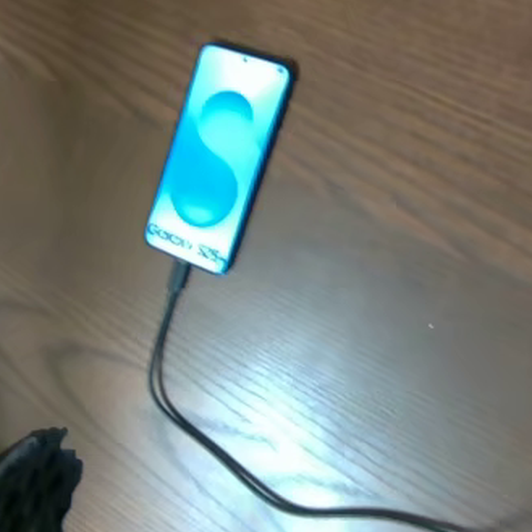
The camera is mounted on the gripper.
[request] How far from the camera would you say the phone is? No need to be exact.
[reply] Approximately 368 mm.
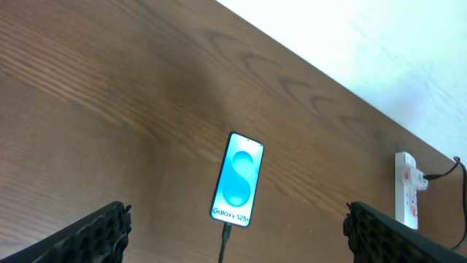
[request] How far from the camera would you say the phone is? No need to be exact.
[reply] Approximately 404 mm.
